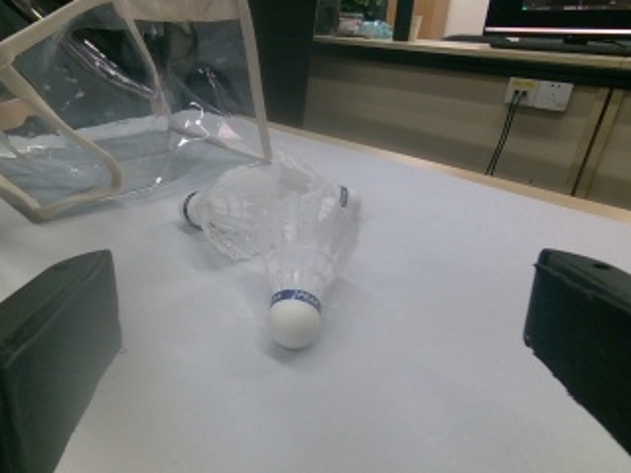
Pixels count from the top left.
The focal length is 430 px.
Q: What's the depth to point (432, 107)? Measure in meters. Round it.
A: Point (432, 107) sits about 1.64 meters away.
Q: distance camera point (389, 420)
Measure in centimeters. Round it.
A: Maybe 18 centimeters.
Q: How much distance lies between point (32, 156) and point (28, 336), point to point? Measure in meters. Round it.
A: ~0.47 meters
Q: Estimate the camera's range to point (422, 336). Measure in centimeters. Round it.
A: About 23 centimeters.
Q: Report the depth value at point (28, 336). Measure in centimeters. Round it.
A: Approximately 6 centimeters.
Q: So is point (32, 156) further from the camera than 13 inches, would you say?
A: yes
